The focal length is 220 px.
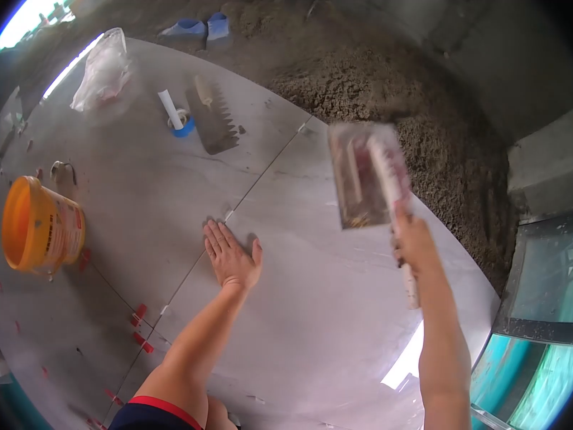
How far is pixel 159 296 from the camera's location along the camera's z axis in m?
0.46

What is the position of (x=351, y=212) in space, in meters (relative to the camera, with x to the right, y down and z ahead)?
(0.121, -0.005, 0.400)

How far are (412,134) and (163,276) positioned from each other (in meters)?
0.88

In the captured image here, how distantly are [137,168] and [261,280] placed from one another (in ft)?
1.55

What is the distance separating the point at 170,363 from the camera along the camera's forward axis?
0.21m

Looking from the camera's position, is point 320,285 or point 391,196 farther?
point 320,285

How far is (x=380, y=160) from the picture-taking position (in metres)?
0.39

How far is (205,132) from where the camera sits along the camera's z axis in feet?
1.81

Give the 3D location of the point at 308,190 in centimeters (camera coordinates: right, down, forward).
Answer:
(5.6, -6.2, 55.5)

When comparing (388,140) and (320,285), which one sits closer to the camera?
(388,140)

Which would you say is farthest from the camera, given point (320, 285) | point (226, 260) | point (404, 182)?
point (320, 285)

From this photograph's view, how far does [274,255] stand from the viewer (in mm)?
527

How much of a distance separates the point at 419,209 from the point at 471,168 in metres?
0.46

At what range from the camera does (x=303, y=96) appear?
63.5 centimetres

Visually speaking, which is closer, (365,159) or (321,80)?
(365,159)

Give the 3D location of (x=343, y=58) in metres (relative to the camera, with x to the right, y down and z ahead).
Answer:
(0.241, -0.656, 0.732)

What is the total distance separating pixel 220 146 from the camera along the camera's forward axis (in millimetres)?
551

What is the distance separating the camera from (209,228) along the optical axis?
50.6 cm

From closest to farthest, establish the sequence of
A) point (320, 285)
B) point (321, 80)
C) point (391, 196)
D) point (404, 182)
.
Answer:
point (391, 196) < point (404, 182) < point (320, 285) < point (321, 80)

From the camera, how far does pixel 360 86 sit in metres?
0.65

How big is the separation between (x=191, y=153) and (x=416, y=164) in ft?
2.30

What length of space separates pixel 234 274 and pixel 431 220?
60.2 cm

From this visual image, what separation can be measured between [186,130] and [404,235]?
0.59 meters
